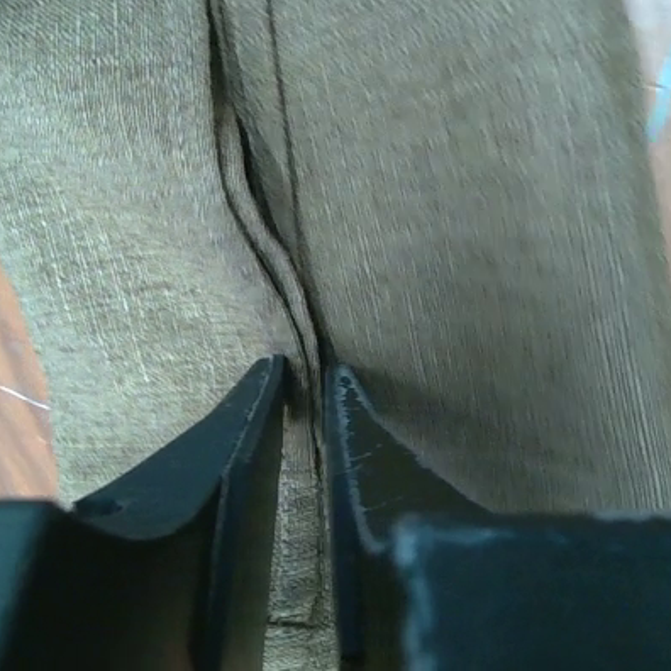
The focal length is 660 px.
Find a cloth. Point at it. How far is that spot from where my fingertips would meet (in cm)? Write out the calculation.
Where the fingertips would meet: at (304, 379), depth ≈ 14.8 cm
Cloth: at (317, 121), depth ≈ 13.5 cm
Ahead = object depth - fingertip depth = 13.5 - 14.8 = -1.3 cm
Right of the fingertips ≈ 0.3 cm
Down from the fingertips ≈ -5.5 cm
Straight-line distance = sqrt(ahead^2 + right^2 + down^2) = sqrt((-1.3)^2 + 0.3^2 + (-5.5)^2) = 5.7 cm
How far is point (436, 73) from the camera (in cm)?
12.5
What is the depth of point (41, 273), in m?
0.158
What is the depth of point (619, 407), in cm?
12.9
